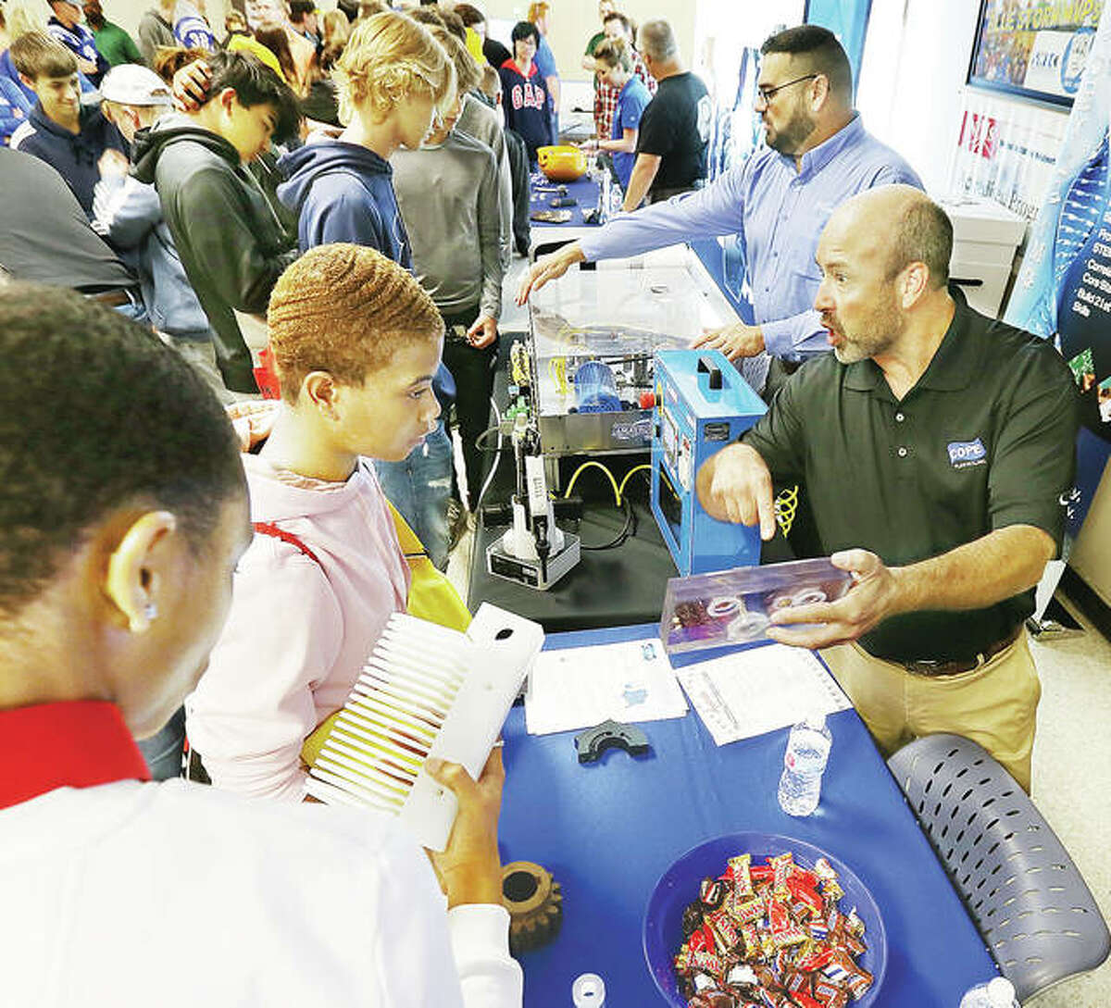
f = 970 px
Q1. what depth is the metal gear at
(Unit: meters)
A1. 1.24 m

Q2. If you stretched a string from the clear plastic display case at 613,345 straight to point 963,529, how long would it be, in meters?
A2. 0.91 m

Q3. Depth reading at the clear plastic display case, in meters?
A3. 2.27 m

Q4. If I drew a straight line from the plastic water bottle at 805,766 to the metal gear at 530,905, how long would it be, in meters?
A4. 0.43 m

Q5. Can you tell how far the plastic water bottle at 805,766 is from the camera, in meters?
A5. 1.38 m

Q6. Which has the larger depth value, point 263,756 or point 916,716?
A6. Point 916,716

